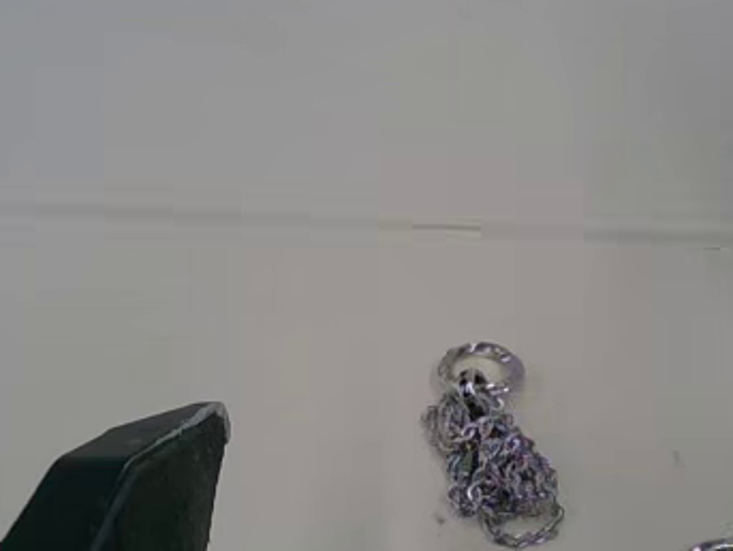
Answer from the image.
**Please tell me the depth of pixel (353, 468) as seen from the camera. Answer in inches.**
I'd estimate 8.0 in.

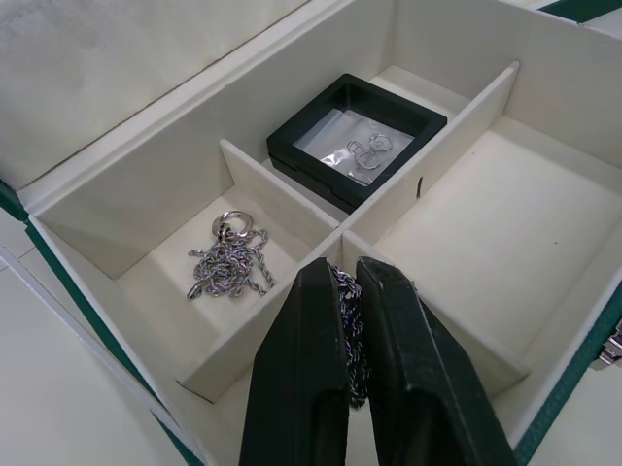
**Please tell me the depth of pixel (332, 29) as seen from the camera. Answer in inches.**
I'd estimate 8.1 in.

